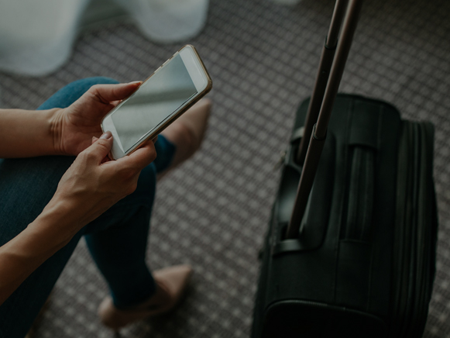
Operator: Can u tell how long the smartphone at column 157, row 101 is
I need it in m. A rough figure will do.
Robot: Around 0.13 metres
